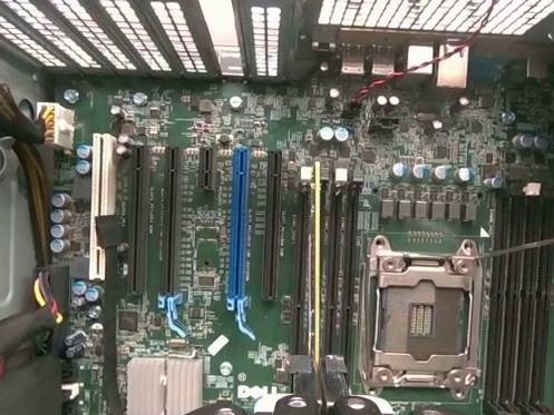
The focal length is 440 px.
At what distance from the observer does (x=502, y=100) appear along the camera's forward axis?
0.280m

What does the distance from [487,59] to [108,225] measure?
0.806ft

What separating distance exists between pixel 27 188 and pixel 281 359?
0.606ft

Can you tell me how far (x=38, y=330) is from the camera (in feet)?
0.701

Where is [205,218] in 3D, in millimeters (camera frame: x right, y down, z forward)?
(-44, 7, 275)

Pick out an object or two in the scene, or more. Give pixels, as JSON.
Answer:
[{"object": "ram", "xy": [316, 264]}]

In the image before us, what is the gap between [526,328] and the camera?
0.885 feet

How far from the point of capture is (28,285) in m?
0.261

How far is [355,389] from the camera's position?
10.61 inches

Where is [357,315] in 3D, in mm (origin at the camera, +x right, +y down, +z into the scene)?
(51, 68, 273)

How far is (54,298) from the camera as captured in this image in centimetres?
23.6

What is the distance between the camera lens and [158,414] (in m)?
0.261

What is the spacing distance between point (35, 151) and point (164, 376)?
5.97 inches

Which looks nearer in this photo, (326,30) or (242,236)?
(326,30)

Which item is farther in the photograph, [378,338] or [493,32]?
[378,338]

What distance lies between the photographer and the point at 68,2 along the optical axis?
0.185m

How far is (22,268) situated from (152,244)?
74 mm

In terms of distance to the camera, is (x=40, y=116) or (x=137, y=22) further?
(x=40, y=116)
